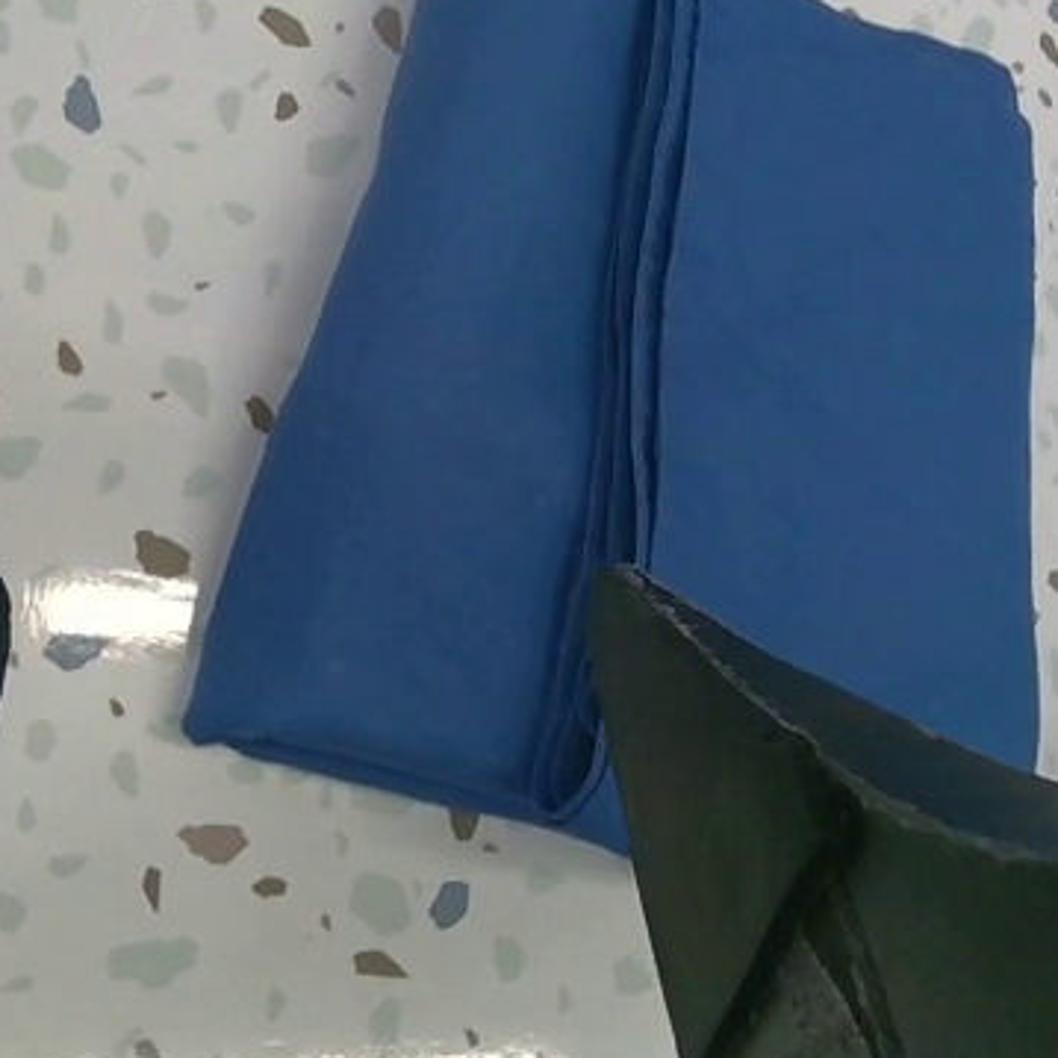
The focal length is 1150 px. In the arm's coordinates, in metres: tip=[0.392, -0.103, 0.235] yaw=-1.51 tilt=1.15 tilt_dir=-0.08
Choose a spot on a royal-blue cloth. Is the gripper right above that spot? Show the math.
Royal-blue cloth: pixel (682, 293)
Going straight down, the gripper lands at: (107, 674)
Error right in the image ≈ 0.161 m
Error up in the image ≈ 0.114 m
Image right, in the arm's axes = (cos(yaw), sin(yaw)) = (cos(-1.51), sin(-1.51)) = (0.061, -0.998)
Image up, in the arm's axes = (-sin(yaw), cos(yaw)) = (0.998, 0.061)
Move = error right * image right + error up * image up = 0.161 * (0.061, -0.998) + 0.114 * (0.998, 0.061) = (0.124, -0.154) m
New position = tip + move = (0.392, -0.103) + (0.124, -0.154) = (0.516, -0.257) m
Length of the move = sqrt(0.124^2 + (-0.154)^2) = 0.198 m
Lined up (within 0.02 m)? 0.198 >= 0.02, so no
